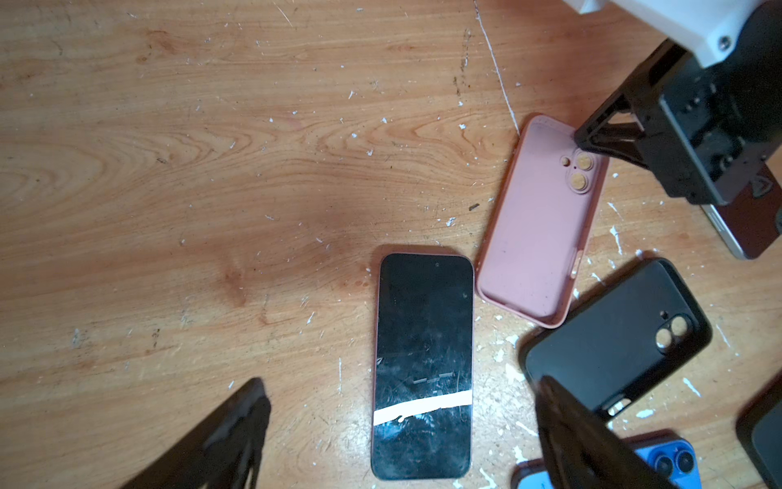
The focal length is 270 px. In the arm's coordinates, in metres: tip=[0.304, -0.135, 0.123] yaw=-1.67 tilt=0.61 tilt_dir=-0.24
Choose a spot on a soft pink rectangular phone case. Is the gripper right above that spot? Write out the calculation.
Soft pink rectangular phone case: pixel (540, 236)
Going straight down, the gripper lands at: (380, 332)
Offset right in the picture ≈ 0.131 m
Offset up in the picture ≈ 0.066 m
Picture right, in the arm's axes = (cos(yaw), sin(yaw)) = (cos(-1.67), sin(-1.67)) = (-0.099, -0.995)
Picture up, in the arm's axes = (-sin(yaw), cos(yaw)) = (0.995, -0.099)
Move = offset right × picture right + offset up × picture up = 0.131 × (-0.099, -0.995) + 0.066 × (0.995, -0.099) = (0.053, -0.137) m
New position = tip + move = (0.304, -0.135) + (0.053, -0.137) = (0.357, -0.272) m
Distance to move = √(0.053² + (-0.137)²) = 0.147 m
Lined up (within 0.02 m)? 0.147 ≥ 0.02, so no
